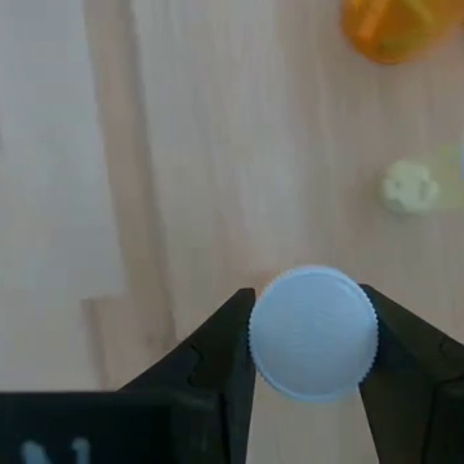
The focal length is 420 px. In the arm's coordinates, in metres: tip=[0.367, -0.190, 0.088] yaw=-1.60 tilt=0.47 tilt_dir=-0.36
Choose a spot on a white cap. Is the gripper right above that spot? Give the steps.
White cap: at (313, 324)
Where the gripper would land: (298, 305)
Error right in the image ≈ -0.003 m
Error up in the image ≈ -0.002 m
Image right, in the arm's axes = (cos(yaw), sin(yaw)) = (cos(-1.60), sin(-1.60)) = (-0.029, -1.000)
Image up, in the arm's axes = (-sin(yaw), cos(yaw)) = (1.000, -0.029)
Move = error right × image right + error up × image up = -0.003 × (-0.029, -1.000) + (-0.002) × (1.000, -0.029) = (-0.002, 0.003) m
New position = tip + move = (0.367, -0.190) + (-0.002, 0.003) = (0.365, -0.187) m
Distance to move = √((-0.002)² + 0.003²) = 0.004 m
Lined up (within 0.02 m)? 0.004 < 0.02, so yes
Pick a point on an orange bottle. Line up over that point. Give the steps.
Orange bottle: at (391, 27)
Where the gripper would land: (298, 305)
Error right in the image ≈ 0.038 m
Error up in the image ≈ 0.091 m
Image right, in the arm's axes = (cos(yaw), sin(yaw)) = (cos(-1.60), sin(-1.60)) = (-0.029, -1.000)
Image up, in the arm's axes = (-sin(yaw), cos(yaw)) = (1.000, -0.029)
Move = error right × image right + error up × image up = 0.038 × (-0.029, -1.000) + 0.091 × (1.000, -0.029) = (0.090, -0.041) m
New position = tip + move = (0.367, -0.190) + (0.090, -0.041) = (0.457, -0.231) m
Distance to move = √(0.090² + (-0.041)²) = 0.099 m
Lined up already (within 0.02 m)? 0.099 ≥ 0.02, so no
